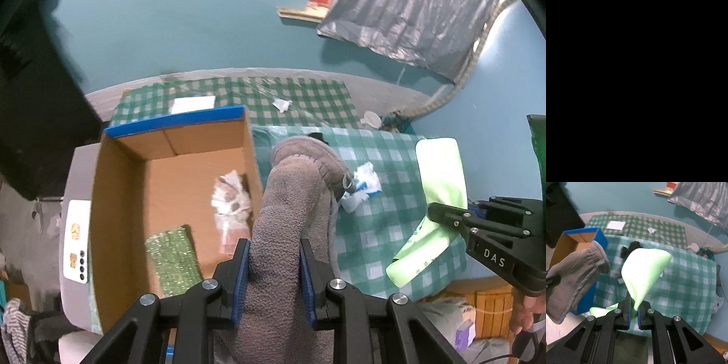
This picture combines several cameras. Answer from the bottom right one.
Query: How far is the green cloth at (645, 271) from where the picture was taken?
Result: 96mm
Query: Report the depth value at the checked blanket at (686, 280).
Result: 321mm
Query: How far does the camera sit from the point at (659, 269)?
Result: 99mm
